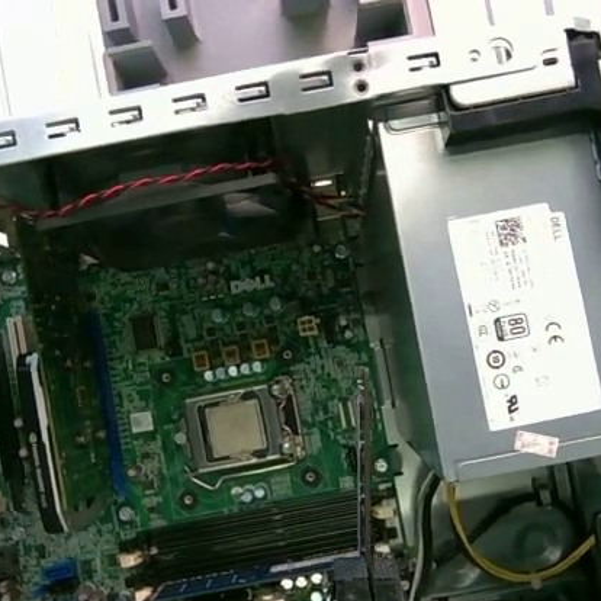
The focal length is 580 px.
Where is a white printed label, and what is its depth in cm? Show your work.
Location: (513, 254)
Endpoints: (504, 210), (547, 419)
Span in the image = sqrt((547 - 504)**2 + (419 - 210)**2) = 213 px
Physical span ~ 7.7 cm
Distance from the camera = focal length * physical span / span in the image = 580 * 7.7 / 213 = 21.0 cm
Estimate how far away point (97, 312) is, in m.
0.350
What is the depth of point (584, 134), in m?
0.210
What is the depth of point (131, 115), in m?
0.195
